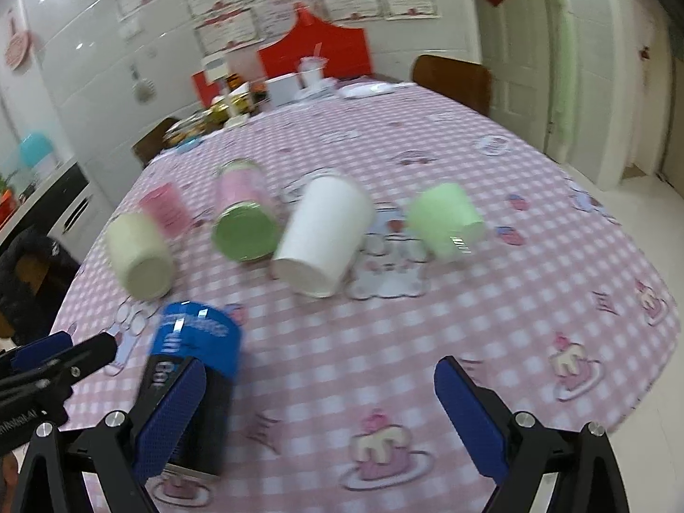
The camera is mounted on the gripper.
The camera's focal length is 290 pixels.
**Question:** Reading the objects left to right like words in a sentence, does the white paper cup near (x=329, y=225) come before or after the small pink cup near (x=163, y=205)?
Options: before | after
**Answer:** after

**Question:** A shout from the camera bounces off each object. Which of the white paper cup near (x=329, y=225) or the small pink cup near (x=163, y=205) sends its echo back slower?
Options: the small pink cup | the white paper cup
**Answer:** the small pink cup

**Question:** Split the photo with one vertical cut so the small pink cup near (x=163, y=205) and the white paper cup near (x=329, y=225) land in different parts: is the white paper cup near (x=329, y=225) in the right or left part?
Options: right | left
**Answer:** right

